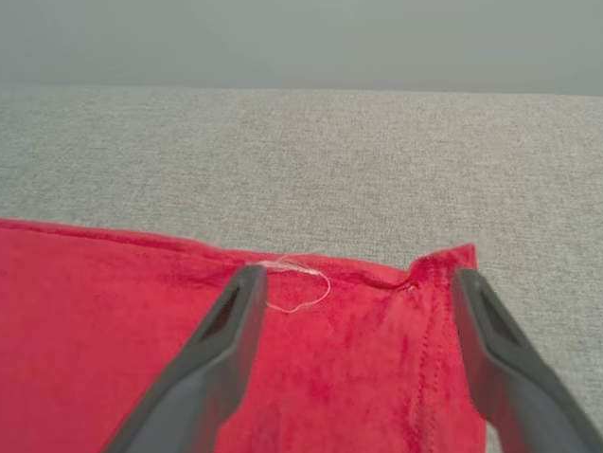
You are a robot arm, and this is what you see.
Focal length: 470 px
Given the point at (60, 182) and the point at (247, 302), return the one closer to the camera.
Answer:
The point at (247, 302).
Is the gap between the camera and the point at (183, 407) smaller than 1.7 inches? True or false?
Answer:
False.
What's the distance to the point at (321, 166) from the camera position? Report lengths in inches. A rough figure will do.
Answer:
10 inches.
